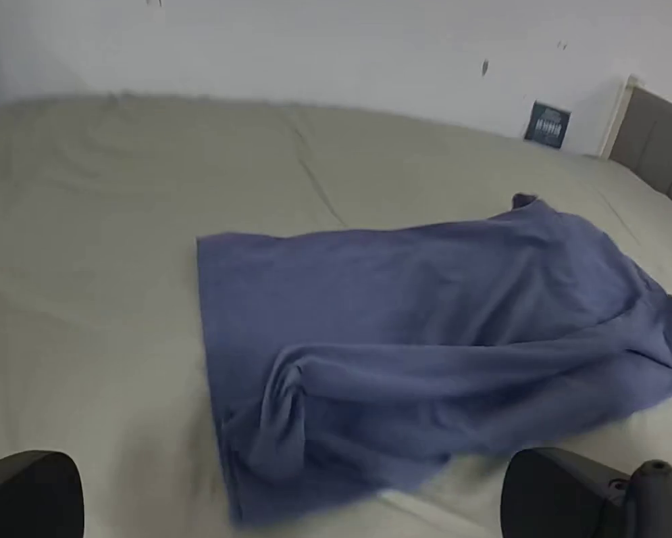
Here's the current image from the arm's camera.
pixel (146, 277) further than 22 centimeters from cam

Yes

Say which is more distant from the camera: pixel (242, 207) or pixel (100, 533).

Pixel (242, 207)

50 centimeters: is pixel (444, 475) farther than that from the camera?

No

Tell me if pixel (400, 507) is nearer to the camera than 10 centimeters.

No

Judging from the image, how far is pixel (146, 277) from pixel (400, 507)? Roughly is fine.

Approx. 35 centimeters

